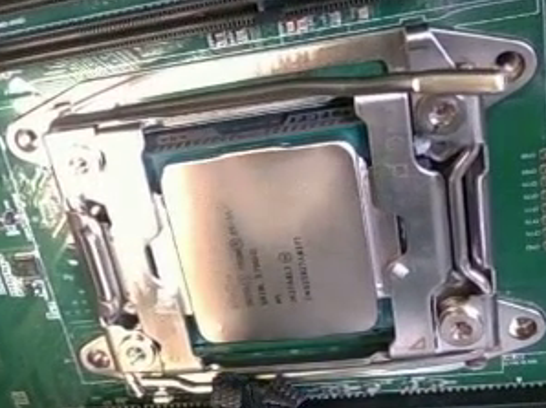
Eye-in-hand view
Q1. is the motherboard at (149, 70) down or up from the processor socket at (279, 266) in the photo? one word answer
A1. up

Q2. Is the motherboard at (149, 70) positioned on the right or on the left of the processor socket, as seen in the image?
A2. left

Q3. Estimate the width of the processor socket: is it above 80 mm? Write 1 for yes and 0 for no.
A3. 0

